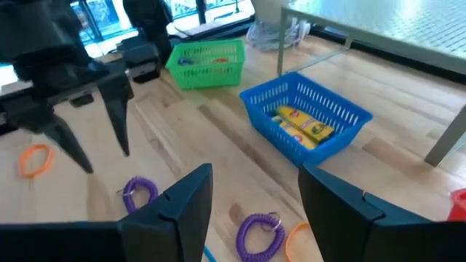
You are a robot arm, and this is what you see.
### Is the blue basket near (290, 90) out of reach for the gripper fingertips if they can only go 80 cm in a straight line?
1: Yes
2: No
2: No

### the move from the blue basket near (290, 90) to the purple coil near (261, 218) in camera left/right, up/down, forward/back?
1: right by 6.4 cm / up by 16.5 cm / back by 14.3 cm
2: left by 6.4 cm / up by 16.5 cm / back by 14.3 cm
3: right by 6.4 cm / down by 16.5 cm / back by 14.3 cm
4: left by 6.4 cm / down by 16.5 cm / back by 14.3 cm
4: left by 6.4 cm / down by 16.5 cm / back by 14.3 cm

